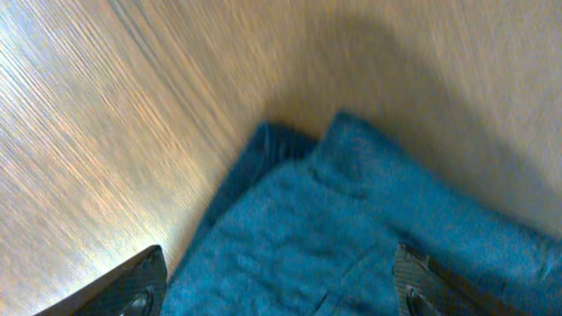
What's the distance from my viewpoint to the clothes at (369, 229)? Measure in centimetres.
22.3 centimetres
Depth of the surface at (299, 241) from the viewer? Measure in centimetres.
21.5 centimetres
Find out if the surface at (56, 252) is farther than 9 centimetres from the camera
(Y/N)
Y
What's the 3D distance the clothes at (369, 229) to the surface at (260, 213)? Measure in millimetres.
88 millimetres
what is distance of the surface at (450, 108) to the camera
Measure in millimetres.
211 millimetres
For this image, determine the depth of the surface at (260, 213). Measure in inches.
8.0 inches
